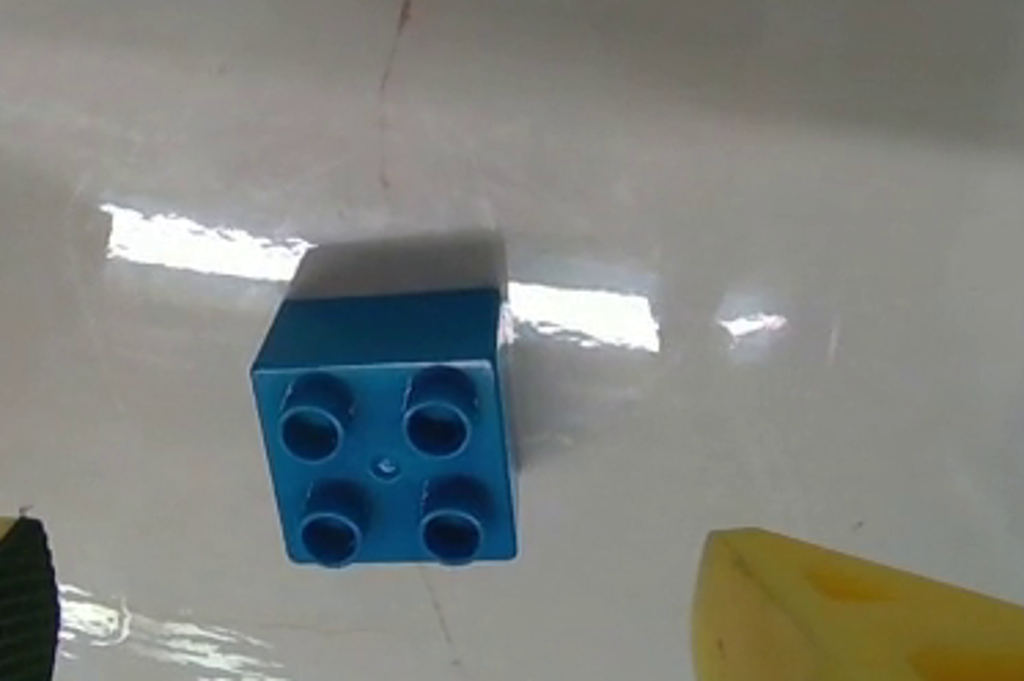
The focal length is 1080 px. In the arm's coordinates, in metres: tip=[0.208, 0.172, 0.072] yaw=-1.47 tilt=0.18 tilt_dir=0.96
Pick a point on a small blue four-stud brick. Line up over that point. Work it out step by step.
Small blue four-stud brick: pixel (391, 448)
Where the gripper would land: (419, 333)
Offset right in the picture ≈ -0.003 m
Offset up in the picture ≈ -0.015 m
Picture right, in the arm's axes = (cos(yaw), sin(yaw)) = (cos(-1.47), sin(-1.47)) = (0.101, -0.995)
Picture up, in the arm's axes = (-sin(yaw), cos(yaw)) = (0.995, 0.101)
Move = offset right × picture right + offset up × picture up = -0.003 × (0.101, -0.995) + (-0.015) × (0.995, 0.101) = (-0.015, 0.001) m
Target = tip + move = (0.208, 0.172) + (-0.015, 0.001) = (0.193, 0.173) m
Length of the move = √((-0.015)² + 0.001²) = 0.015 m
Lined up already (within 0.02 m)? 0.015 < 0.02, so yes
